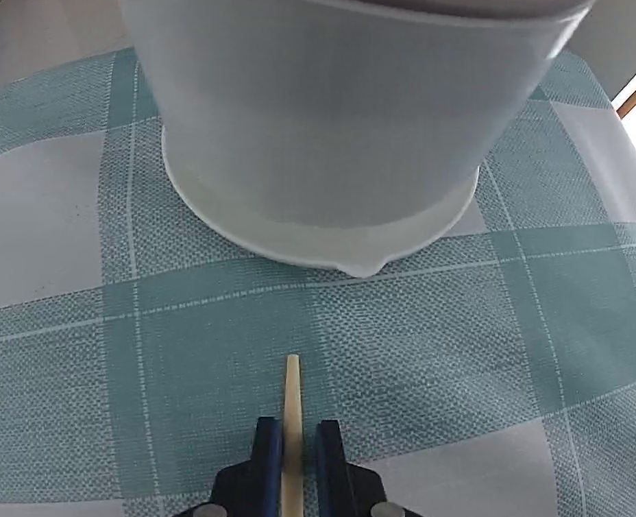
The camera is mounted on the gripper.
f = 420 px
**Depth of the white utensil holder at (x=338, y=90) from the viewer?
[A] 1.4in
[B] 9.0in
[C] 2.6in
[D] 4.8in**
C

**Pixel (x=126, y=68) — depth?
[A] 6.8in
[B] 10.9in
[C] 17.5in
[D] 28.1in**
A

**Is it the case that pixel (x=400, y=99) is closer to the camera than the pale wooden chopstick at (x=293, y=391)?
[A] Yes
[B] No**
A

